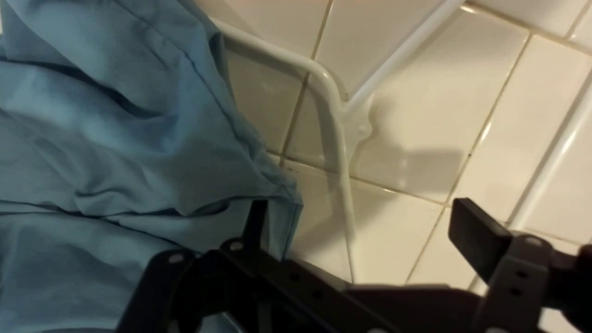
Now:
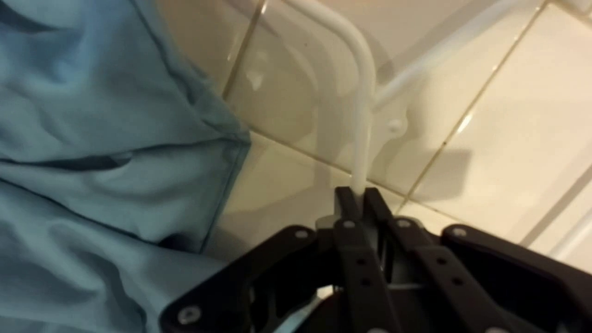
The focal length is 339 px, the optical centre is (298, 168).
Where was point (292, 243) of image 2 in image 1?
on the gripper
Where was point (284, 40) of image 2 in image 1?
[329, 95]
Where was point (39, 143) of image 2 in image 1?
[155, 197]
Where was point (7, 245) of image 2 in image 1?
[138, 278]
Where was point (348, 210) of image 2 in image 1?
on the gripper
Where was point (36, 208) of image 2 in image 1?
[157, 248]
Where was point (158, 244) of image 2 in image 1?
hidden
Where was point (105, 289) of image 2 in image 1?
hidden
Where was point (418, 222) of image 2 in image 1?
moved
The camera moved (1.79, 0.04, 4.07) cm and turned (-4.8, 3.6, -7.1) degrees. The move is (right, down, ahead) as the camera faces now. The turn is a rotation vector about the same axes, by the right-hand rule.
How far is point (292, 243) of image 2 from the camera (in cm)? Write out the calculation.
Match in image 1: it moves with the camera, so can't triangulate
Depth ≈ 11.4 cm
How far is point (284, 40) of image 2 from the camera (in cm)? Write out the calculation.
Match in image 1: (329, 95)
Lens distortion: small
Corrected for the turn = (329, 95) rotated by (4.8, -3.6, 7.1) degrees = (319, 68)
Disparity in x = 319 - 284 = 35 px
Pixels from centre = 319 - 298 = 21 px
Depth = (focal length * move right - pixels from centre * move ahead) / disparity = (339 * 1.79 - 21 * 4.07) / 35 = (606.81 - 85.47) / 35 = 521.34 / 35 = 14.9 cm
